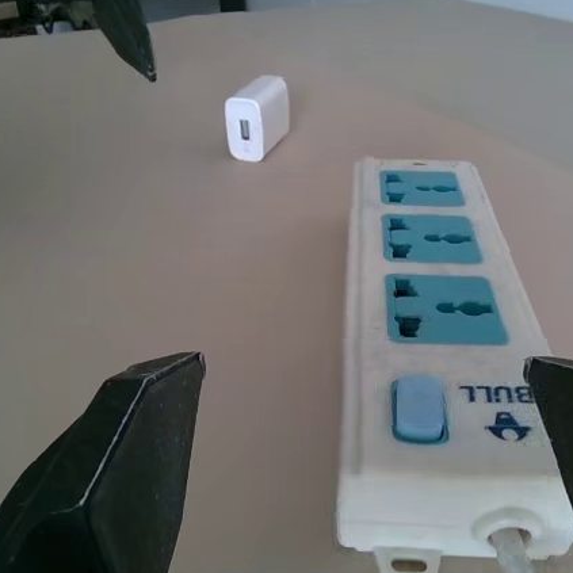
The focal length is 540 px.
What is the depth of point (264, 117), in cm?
33.6
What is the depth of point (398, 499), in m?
0.121
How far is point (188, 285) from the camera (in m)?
0.243
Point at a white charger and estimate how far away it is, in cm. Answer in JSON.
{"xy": [258, 121], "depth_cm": 33.2}
